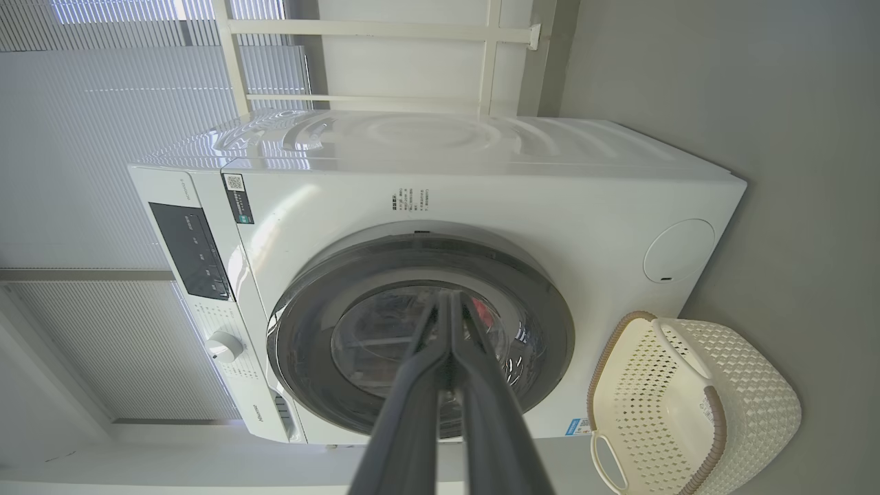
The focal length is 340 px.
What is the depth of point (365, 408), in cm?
56.8
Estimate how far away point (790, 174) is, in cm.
38.1
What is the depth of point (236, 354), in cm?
51.6
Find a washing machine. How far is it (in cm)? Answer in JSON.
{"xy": [331, 214], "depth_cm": 40.1}
